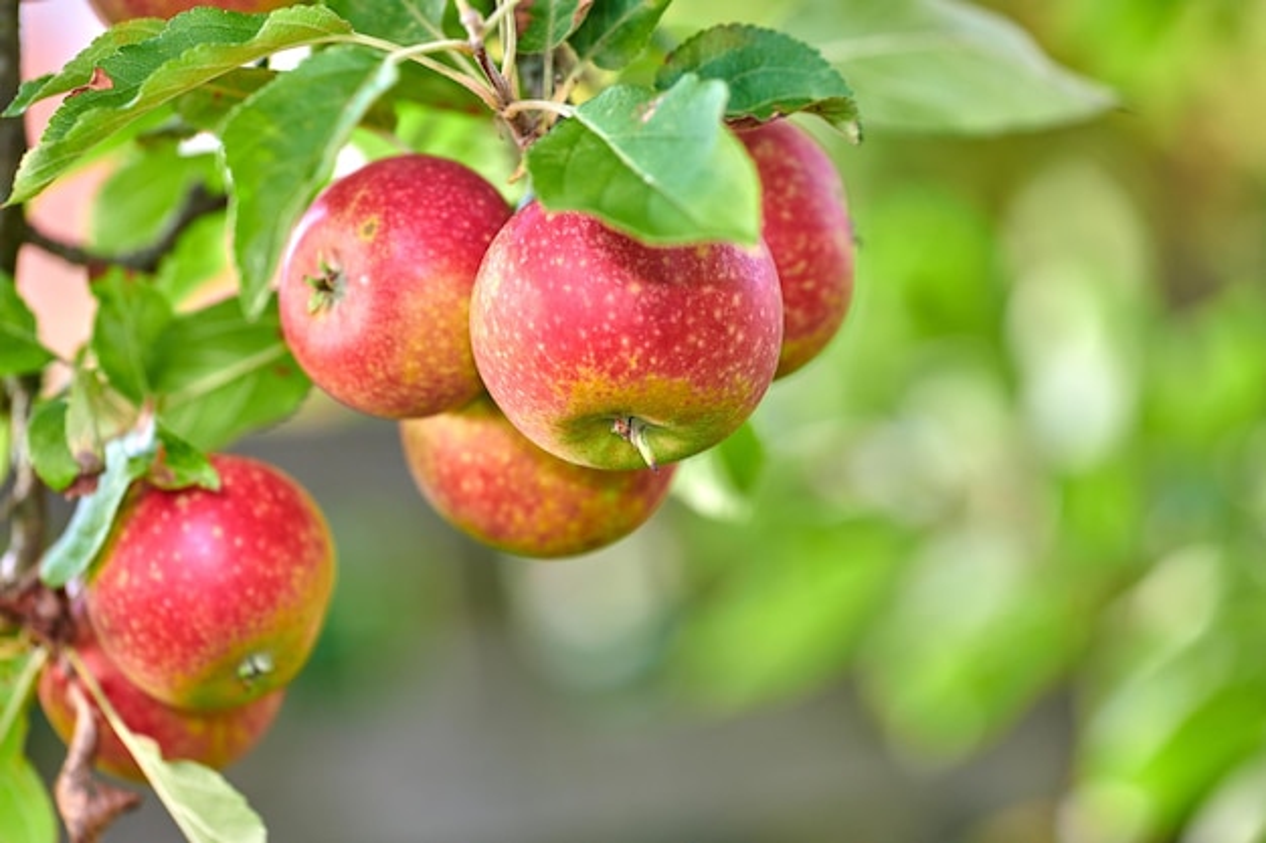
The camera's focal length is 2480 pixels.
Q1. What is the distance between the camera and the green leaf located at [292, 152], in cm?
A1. 54.7 cm

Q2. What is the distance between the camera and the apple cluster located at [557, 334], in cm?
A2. 56.1 cm

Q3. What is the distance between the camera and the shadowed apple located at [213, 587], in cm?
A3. 65.3 cm

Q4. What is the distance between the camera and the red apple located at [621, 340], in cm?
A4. 55.8 cm

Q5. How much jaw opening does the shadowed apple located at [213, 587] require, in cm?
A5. 6.8 cm

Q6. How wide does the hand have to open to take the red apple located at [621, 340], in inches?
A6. 2.7 in

